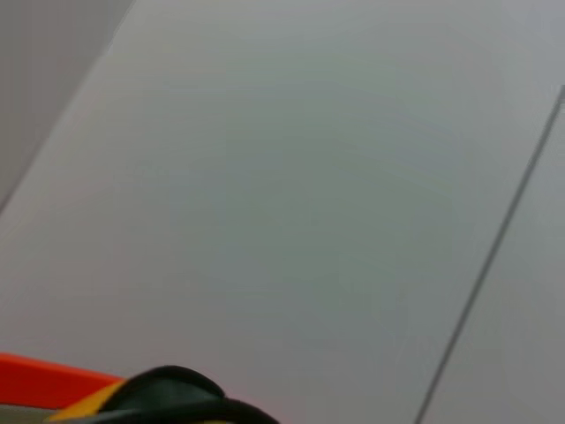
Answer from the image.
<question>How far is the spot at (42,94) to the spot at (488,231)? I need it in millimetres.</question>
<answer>420 millimetres</answer>
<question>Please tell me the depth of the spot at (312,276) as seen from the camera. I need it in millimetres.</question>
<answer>476 millimetres</answer>
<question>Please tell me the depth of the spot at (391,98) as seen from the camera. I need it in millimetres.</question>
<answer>512 millimetres</answer>
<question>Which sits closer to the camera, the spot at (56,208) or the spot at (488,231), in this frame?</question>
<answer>the spot at (56,208)</answer>
